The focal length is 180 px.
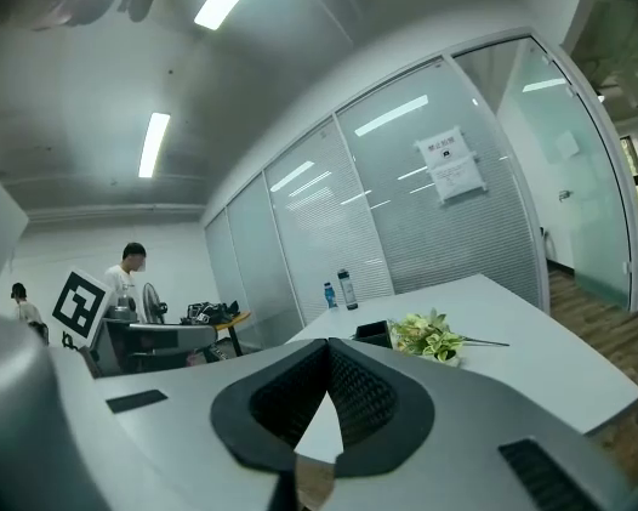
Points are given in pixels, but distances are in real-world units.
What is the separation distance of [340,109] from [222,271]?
303.5 cm

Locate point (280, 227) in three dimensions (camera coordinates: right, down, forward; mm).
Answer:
(-431, -312, 2024)

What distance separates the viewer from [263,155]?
2082 millimetres

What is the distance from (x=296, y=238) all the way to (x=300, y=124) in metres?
1.25

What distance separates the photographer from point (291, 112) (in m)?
1.75

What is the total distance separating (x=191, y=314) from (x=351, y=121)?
7.937ft

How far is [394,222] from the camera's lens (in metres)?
1.29

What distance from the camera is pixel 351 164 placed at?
56.18 inches

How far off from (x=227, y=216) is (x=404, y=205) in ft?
8.61

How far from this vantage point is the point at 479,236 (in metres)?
0.95

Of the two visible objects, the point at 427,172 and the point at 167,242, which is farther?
the point at 167,242

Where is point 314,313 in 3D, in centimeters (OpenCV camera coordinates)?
(-4.7, 61.1, 187.7)

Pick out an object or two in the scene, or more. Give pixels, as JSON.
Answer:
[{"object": "pen holder", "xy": [371, 331]}]

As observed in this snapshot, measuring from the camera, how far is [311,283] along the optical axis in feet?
6.08

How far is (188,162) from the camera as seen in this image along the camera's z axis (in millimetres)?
2877

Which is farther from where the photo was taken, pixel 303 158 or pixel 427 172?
pixel 303 158

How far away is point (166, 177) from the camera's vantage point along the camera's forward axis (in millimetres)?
2649
